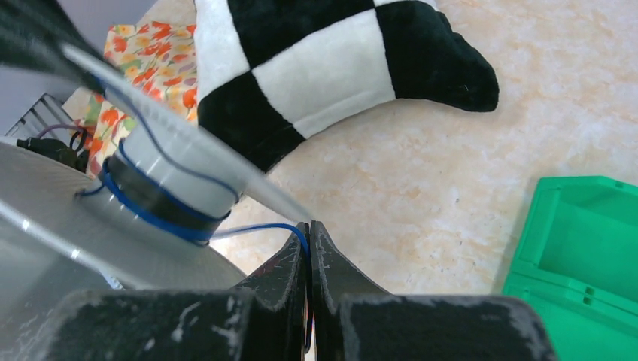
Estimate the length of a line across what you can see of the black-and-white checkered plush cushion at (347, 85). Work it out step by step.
Real size ≈ 38.0 cm
Edges: (198, 85), (497, 85)
Size in pixels = 497 - 198 = 299 px
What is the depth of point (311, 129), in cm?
48.0
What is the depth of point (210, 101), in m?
0.43
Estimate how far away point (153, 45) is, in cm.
61.5
